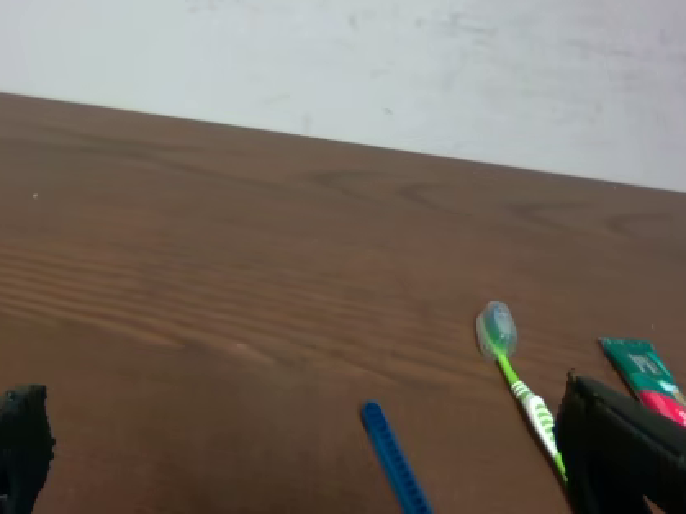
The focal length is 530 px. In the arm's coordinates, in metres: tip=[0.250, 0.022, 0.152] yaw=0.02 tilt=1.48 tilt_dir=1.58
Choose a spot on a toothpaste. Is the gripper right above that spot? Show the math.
Toothpaste: pixel (634, 357)
Going straight down, the gripper lands: below the image
Gap right in the image ≈ 0.243 m
Gap up in the image ≈ 0.180 m
Image right, in the arm's axes = (cos(yaw), sin(yaw)) = (cos(0.02), sin(0.02)) = (1.000, 0.020)
Image up, in the arm's axes = (-sin(yaw), cos(yaw)) = (-0.020, 1.000)
Move = gap right * image right + gap up * image up = 0.243 * (1.000, 0.020) + 0.180 * (-0.020, 1.000) = (0.239, 0.185) m
New position = tip + move = (0.250, 0.022) + (0.239, 0.185) = (0.489, 0.207) m
Length of the move = sqrt(0.239^2 + 0.185^2) = 0.302 m
Lined up (within 0.02 m)? 0.302 >= 0.02, so no
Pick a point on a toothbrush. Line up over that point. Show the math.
Toothbrush: pixel (495, 324)
Going straight down, the gripper lands: below the image
Gap right in the image ≈ 0.150 m
Gap up in the image ≈ 0.192 m
Image right, in the arm's axes = (cos(yaw), sin(yaw)) = (cos(0.02), sin(0.02)) = (1.000, 0.020)
Image up, in the arm's axes = (-sin(yaw), cos(yaw)) = (-0.020, 1.000)
Move = gap right * image right + gap up * image up = 0.150 * (1.000, 0.020) + 0.192 * (-0.020, 1.000) = (0.146, 0.195) m
New position = tip + move = (0.250, 0.022) + (0.146, 0.195) = (0.396, 0.217) m
Length of the move = sqrt(0.146^2 + 0.195^2) = 0.244 m
Lined up to begin with (within 0.02 m)? 0.244 >= 0.02, so no
